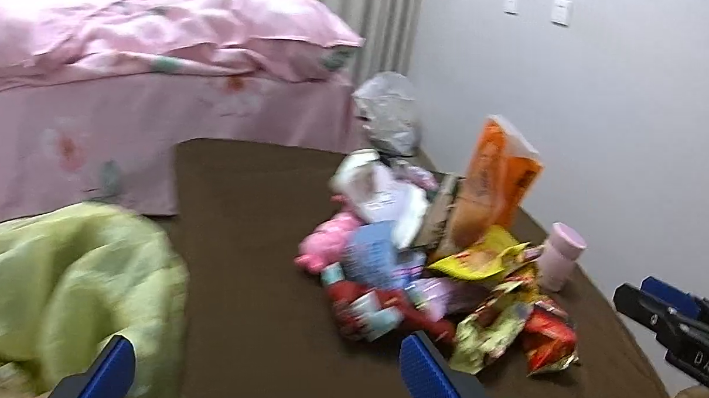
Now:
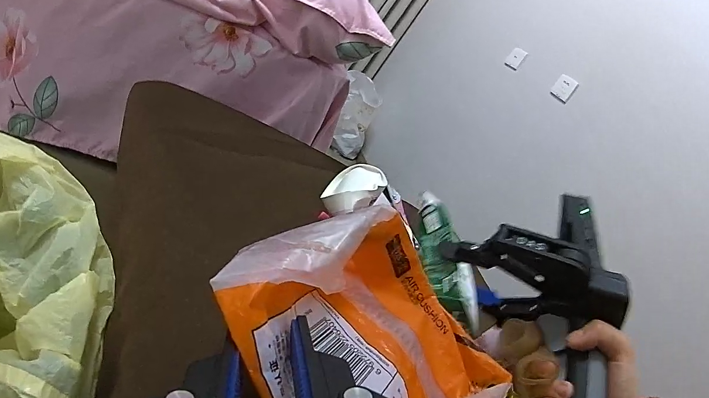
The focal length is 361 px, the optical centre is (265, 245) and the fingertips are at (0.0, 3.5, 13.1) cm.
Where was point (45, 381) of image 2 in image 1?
[145, 336]
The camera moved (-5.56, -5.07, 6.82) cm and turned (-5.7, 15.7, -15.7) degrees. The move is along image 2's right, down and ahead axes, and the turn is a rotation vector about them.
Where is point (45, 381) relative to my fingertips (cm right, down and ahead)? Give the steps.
In image 1: (145, 336)
Lens distortion: too large to triangulate
Estimated depth ~ 12.1 cm
Right of the camera ~ -9.1 cm
Down from the camera ~ 5.6 cm
Offset = (right, down, depth) - fingertips = (-9.1, 5.6, 12.1) - (0.0, 3.5, 13.1) = (-9.1, 2.1, -1.0) cm
Between the fingers? no
